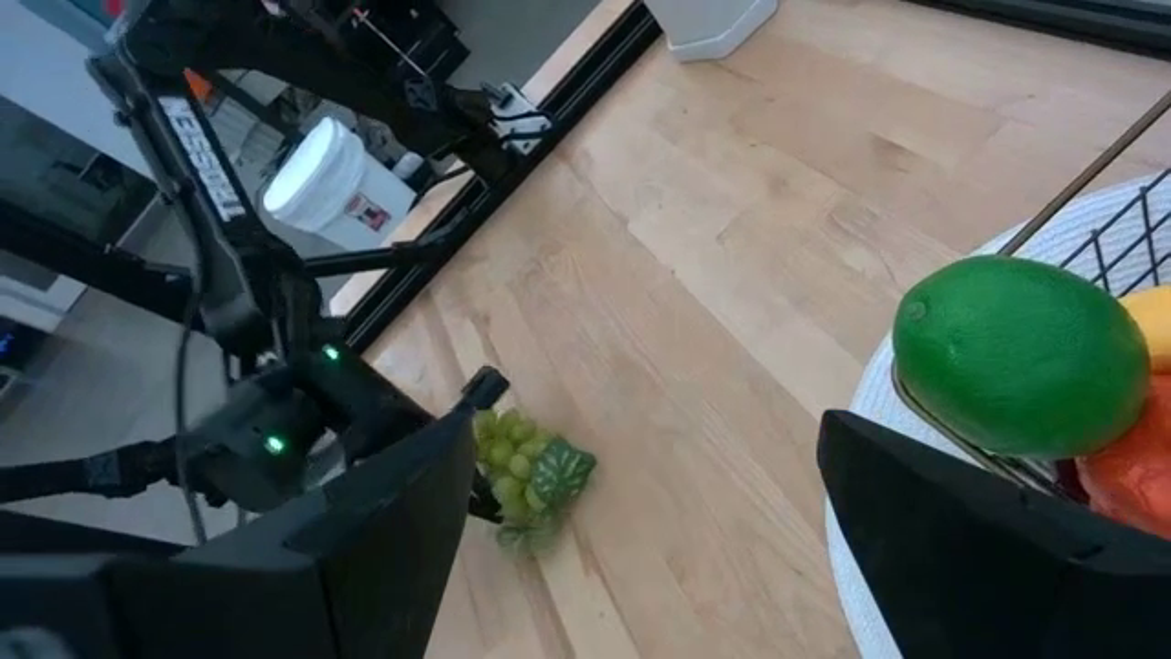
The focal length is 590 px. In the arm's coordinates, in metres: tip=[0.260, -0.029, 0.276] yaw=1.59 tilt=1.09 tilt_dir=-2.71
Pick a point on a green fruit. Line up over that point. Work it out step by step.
Green fruit: pixel (1021, 365)
Where the gripper would land: (955, 617)
Gap right in the image ≈ 0.064 m
Gap up in the image ≈ 0.051 m
Image right, in the arm's axes = (cos(yaw), sin(yaw)) = (cos(1.59), sin(1.59)) = (-0.019, 1.000)
Image up, in the arm's axes = (-sin(yaw), cos(yaw)) = (-1.000, -0.019)
Move = gap right · image right + gap up · image up = 0.064 · (-0.019, 1.000) + 0.051 · (-1.000, -0.019) = (-0.052, 0.063) m
Goal = tip + move = (0.260, -0.029) + (-0.052, 0.063) = (0.208, 0.034) m
Distance to move = √((-0.052)² + 0.063²) = 0.082 m
Lined up before moving (within 0.02 m)? 0.082 ≥ 0.02, so no
